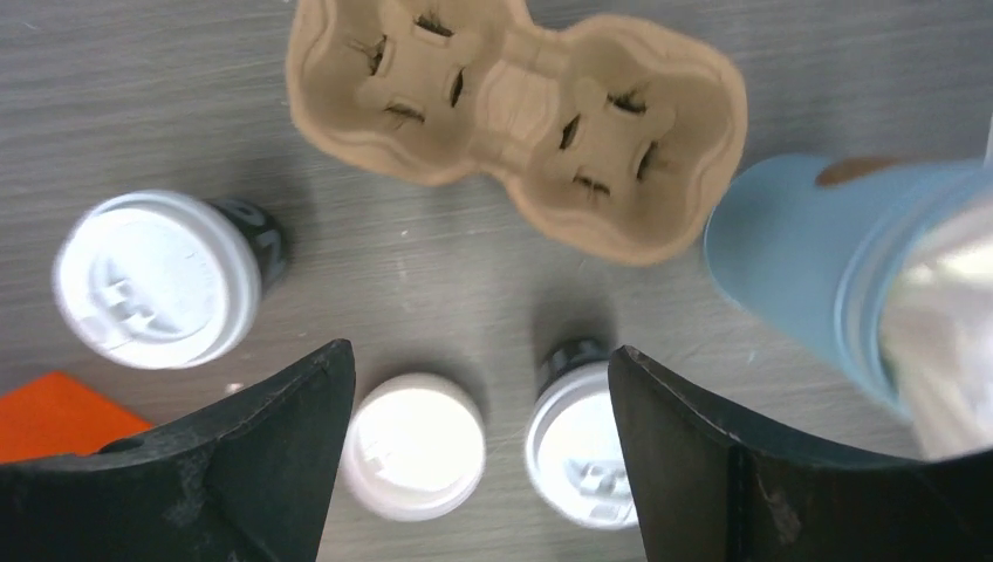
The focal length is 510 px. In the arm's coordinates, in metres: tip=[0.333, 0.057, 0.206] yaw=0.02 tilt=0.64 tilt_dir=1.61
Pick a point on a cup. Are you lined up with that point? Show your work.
Cup: at (170, 260)
Where the gripper would land, going straight down: (489, 248)
Gap right in the image: about -0.147 m
Gap up in the image: about 0.010 m, ignoring height (the point only appears below the landing spot because of the viewpoint)
Image right, in the arm's axes = (cos(yaw), sin(yaw)) = (cos(0.02), sin(0.02)) = (1.000, 0.020)
Image up, in the arm's axes = (-sin(yaw), cos(yaw)) = (-0.020, 1.000)
Move = gap right * image right + gap up * image up = -0.147 * (1.000, 0.020) + 0.010 * (-0.020, 1.000) = (-0.147, 0.007) m
Target = tip + move = (0.333, 0.057) + (-0.147, 0.007) = (0.186, 0.064) m
Length of the move = sqrt((-0.147)^2 + 0.007^2) = 0.147 m
Lined up (within 0.02 m)? 0.147 >= 0.02, so no
